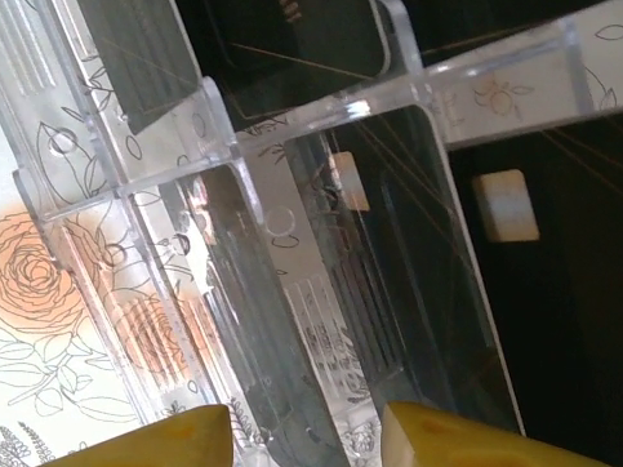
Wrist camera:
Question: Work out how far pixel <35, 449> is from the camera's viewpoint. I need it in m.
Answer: about 0.158m

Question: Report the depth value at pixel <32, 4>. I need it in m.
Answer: about 0.139m

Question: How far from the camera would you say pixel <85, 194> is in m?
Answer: about 0.150m

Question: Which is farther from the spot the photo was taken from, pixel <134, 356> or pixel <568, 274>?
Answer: pixel <134, 356>

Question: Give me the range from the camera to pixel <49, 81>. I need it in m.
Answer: about 0.143m

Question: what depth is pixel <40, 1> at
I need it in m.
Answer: about 0.139m

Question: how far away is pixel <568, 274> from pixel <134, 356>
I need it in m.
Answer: about 0.130m

